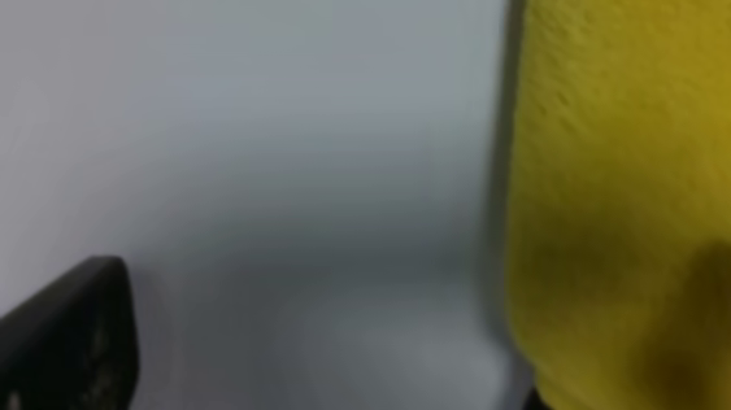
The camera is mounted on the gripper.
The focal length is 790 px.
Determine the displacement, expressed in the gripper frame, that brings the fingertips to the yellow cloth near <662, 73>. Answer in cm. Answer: right by 3.7, up by 2.9 and forward by 1.8
